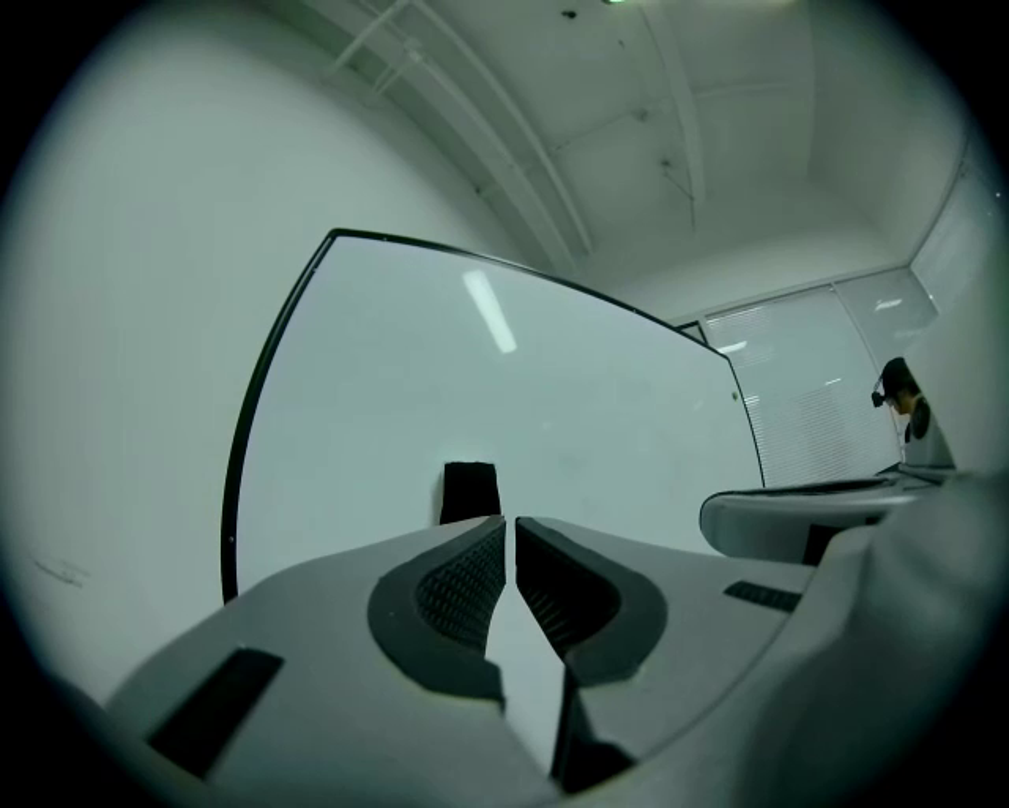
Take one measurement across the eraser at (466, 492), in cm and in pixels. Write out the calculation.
Physical size ~ 5.4 cm
Opposite edges: (442, 492), (497, 492)
Size in pixels = 497 - 442 = 55 px
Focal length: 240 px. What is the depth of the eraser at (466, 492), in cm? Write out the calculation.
Distance = focal length * physical size / size in pixels = 240 * 5.4 / 55 = 23.6 cm
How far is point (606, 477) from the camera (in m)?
0.310
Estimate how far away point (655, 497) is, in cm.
33.0
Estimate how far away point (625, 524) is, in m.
0.294
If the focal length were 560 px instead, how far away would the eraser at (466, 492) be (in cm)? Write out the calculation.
Distance = focal length * physical size / size in pixels = 560 * 5.4 / 55 = 55.0 cm
